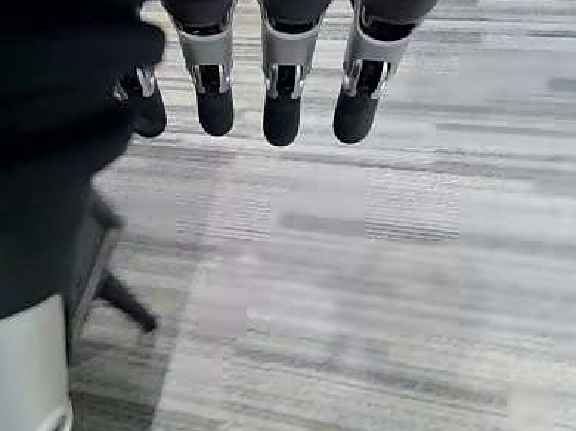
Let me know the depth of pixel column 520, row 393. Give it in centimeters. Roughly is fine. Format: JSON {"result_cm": 54}
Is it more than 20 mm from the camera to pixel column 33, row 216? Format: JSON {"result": true}
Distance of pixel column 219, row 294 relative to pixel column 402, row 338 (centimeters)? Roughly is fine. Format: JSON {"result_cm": 24}
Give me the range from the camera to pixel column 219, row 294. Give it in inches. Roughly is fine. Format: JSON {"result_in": 25}
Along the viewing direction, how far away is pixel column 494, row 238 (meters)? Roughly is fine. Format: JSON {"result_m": 0.64}
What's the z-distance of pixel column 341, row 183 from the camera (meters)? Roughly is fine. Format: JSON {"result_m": 0.70}
